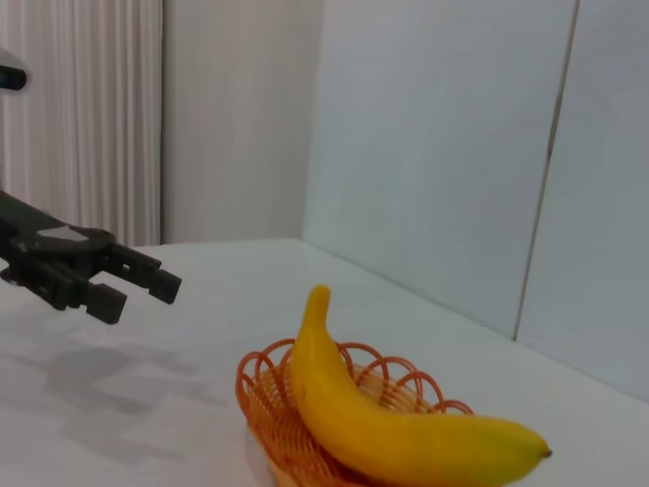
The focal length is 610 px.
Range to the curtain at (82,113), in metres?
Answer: It's 1.780 m away.
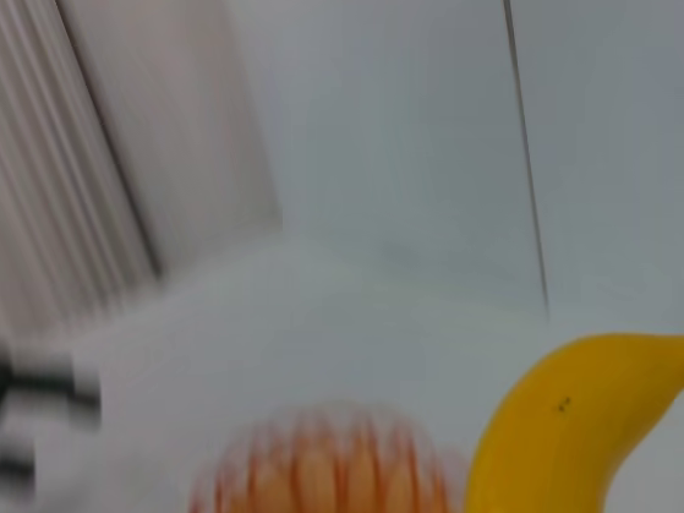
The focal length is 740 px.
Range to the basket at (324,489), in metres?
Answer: It's 0.425 m away.
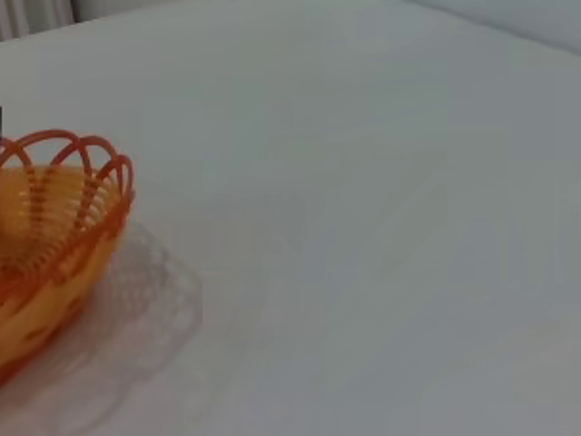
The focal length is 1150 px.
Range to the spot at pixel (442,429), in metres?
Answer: It's 0.377 m away.
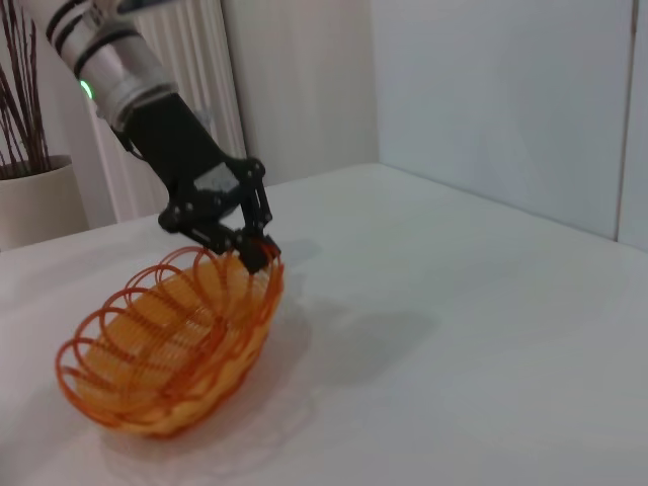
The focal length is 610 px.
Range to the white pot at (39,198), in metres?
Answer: It's 1.999 m away.
